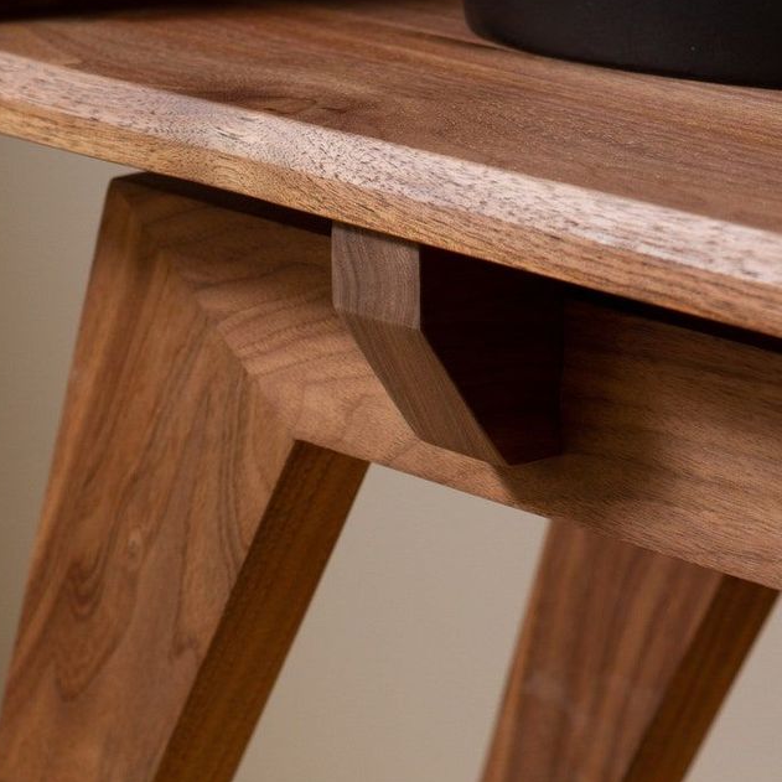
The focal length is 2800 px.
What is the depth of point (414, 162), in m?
0.61
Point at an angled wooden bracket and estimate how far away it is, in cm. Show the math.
Location: (455, 342)
Opposite edges: (332, 231), (559, 439)
Size in the image = √((559 − 332)² + (439 − 231)²) = 308 px
Physical size ≈ 7.2 cm
Depth = focal length × physical size ÷ size in the image = 2800 × 7.2 ÷ 308 = 65.5 cm
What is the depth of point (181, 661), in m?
0.79
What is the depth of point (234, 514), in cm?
75.9
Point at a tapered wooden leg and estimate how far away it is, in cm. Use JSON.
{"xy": [115, 698], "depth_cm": 80.8}
